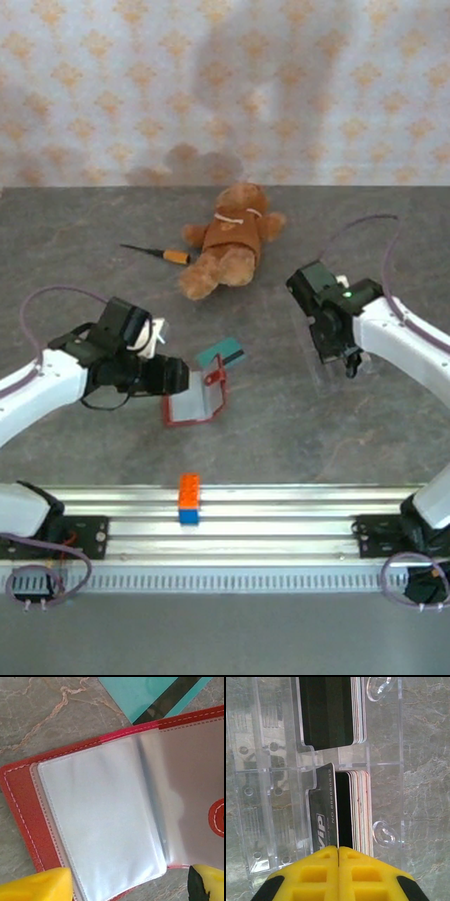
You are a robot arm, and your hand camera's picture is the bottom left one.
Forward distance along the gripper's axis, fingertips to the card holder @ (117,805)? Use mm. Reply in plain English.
The along-axis distance from the fingertips to the card holder @ (117,805) works out to 56 mm.

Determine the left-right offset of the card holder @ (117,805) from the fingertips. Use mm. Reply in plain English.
The lateral offset of the card holder @ (117,805) from the gripper fingertips is 7 mm to the left.

